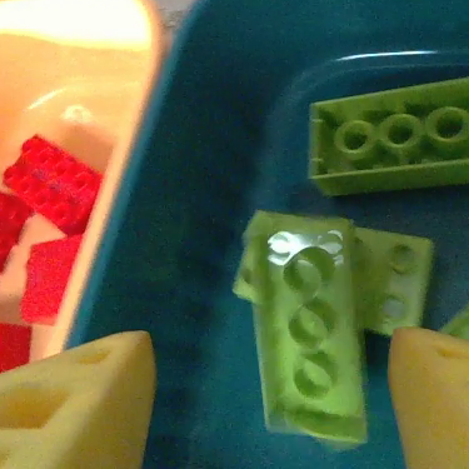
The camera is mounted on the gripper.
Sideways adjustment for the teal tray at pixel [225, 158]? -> 0.6 inches to the left.
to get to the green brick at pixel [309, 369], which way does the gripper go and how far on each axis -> 0.5 inches to the right, then 1.8 inches down, then 1.5 inches forward.
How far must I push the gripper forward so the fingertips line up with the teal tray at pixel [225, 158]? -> ~4.2 inches.
